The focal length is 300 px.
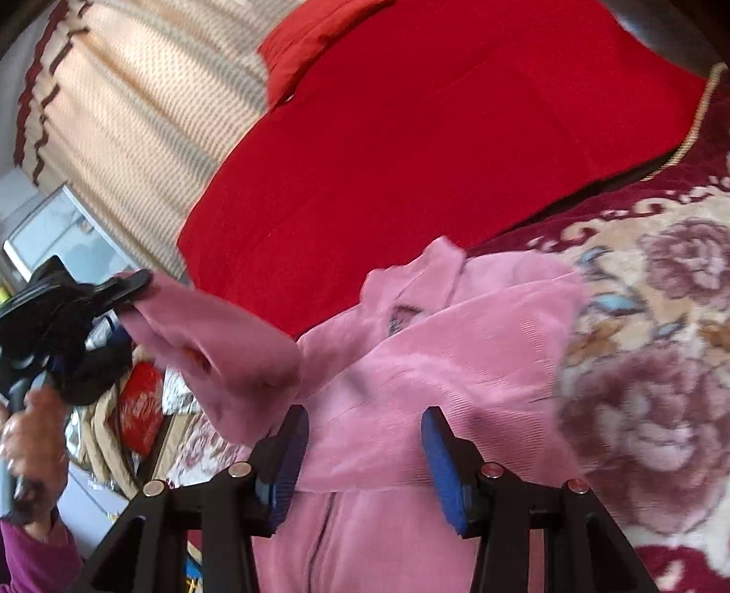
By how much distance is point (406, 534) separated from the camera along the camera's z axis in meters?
0.147

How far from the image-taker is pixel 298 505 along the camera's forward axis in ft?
0.761

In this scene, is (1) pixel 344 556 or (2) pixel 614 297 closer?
(1) pixel 344 556

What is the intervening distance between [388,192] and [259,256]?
0.367 meters

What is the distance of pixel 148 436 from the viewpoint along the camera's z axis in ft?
2.289

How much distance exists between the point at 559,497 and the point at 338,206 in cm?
55.3

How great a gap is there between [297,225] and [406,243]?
0.255 meters

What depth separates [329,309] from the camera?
1.934 feet

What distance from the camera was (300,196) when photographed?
1.966 ft

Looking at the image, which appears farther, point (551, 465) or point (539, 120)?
point (539, 120)

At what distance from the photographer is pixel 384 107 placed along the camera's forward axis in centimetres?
46.1

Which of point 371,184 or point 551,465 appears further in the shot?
point 371,184

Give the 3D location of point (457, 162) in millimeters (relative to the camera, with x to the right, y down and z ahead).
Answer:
(140, -209, 415)

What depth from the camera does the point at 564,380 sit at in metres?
0.172

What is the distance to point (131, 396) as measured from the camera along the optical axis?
701 mm

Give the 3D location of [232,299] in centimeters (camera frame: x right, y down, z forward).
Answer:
(-37.0, 0.1, 79.2)
